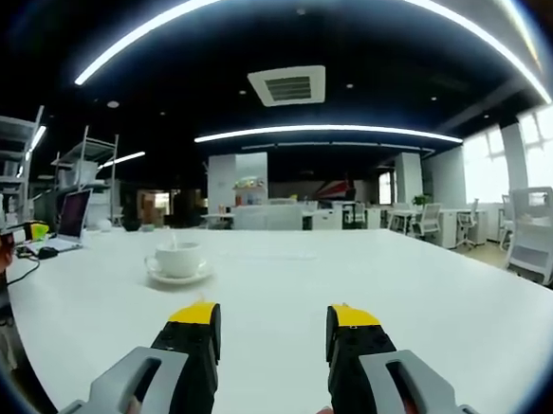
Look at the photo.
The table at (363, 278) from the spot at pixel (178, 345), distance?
38 cm
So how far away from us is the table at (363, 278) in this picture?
36 cm
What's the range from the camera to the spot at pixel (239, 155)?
442 cm
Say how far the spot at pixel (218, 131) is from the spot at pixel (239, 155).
76 cm
